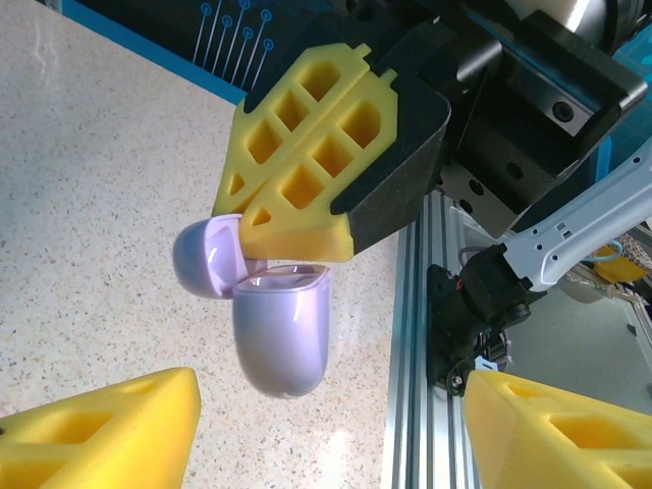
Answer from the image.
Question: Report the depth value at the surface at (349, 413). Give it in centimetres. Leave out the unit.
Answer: 41.4

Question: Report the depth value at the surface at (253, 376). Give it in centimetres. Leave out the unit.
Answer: 9.4

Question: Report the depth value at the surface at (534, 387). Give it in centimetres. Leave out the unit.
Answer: 7.7

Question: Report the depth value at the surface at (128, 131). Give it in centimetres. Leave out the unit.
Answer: 51.9

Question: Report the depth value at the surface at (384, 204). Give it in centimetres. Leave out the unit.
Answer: 11.1

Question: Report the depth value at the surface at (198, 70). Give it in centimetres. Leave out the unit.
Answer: 69.0

